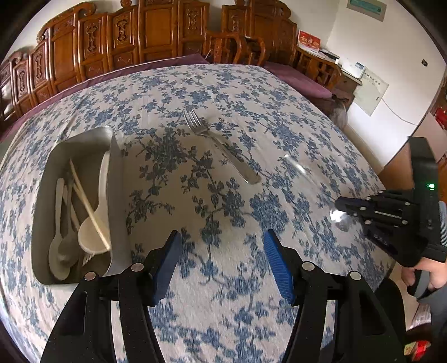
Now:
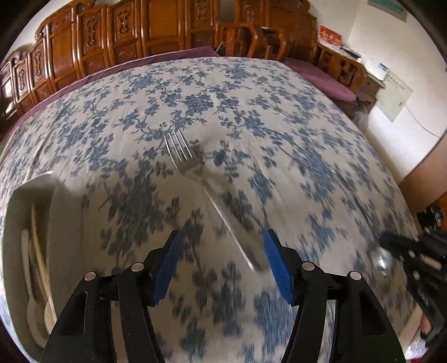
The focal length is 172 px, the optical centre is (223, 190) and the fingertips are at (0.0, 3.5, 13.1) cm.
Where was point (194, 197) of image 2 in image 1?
[205, 146]
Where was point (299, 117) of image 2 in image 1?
[272, 105]
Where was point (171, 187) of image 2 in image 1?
[190, 141]
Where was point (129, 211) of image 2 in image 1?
[161, 154]
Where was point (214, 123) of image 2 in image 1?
[213, 108]
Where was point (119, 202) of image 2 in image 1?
[153, 150]
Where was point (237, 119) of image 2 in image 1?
[228, 106]
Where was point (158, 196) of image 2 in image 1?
[181, 145]
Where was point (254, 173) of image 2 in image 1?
[241, 134]
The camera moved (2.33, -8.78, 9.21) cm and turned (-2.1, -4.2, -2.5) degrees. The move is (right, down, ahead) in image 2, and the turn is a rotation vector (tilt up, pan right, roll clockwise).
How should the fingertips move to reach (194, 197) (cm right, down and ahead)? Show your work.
Same point in image 1: (205, 146)
Lens distortion: small
Without the rotation = (205, 146) rotated by (2.1, 4.2, 2.5) degrees = (220, 139)
Disparity in y = 139 − 197 = -58 px
Pixels from centre = 139 − 190 = -51 px
Depth = (focal length × move down − pixels from centre × move ahead) / disparity = (172 × (-8.78) − (-51) × 9.21) / (-58) = (-1510.16 − (-469.71)) / (-58) = -1040.45 / (-58) = 17.9 cm
Right of the camera = (x − centre x) × depth / focal length = (194 − 223) × 17.9 / 172 = -3.0 cm
Down from the camera = (y − centre y) × depth / focal length = (197 − 190) × 17.9 / 172 = 0.7 cm
Offset = (right, down, depth) − fingertips = (-3.0, 0.7, 17.9) − (0.0, 3.5, 13.1) = (-3.0, -2.8, 4.8) cm
Would the fingertips close on that exact spot? no
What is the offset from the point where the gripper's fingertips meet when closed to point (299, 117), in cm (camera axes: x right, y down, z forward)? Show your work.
Same point in image 1: (272, 105)
Lens distortion: too large to triangulate
Estimated depth ≈ 26.9 cm
Right of the camera ≈ 13.7 cm
Down from the camera ≈ -13.1 cm
Offset = (right, down, depth) − fingertips = (13.7, -13.1, 26.9) − (0.0, 3.5, 13.1) = (13.7, -16.6, 13.8) cm
Would the fingertips close on that exact spot? no
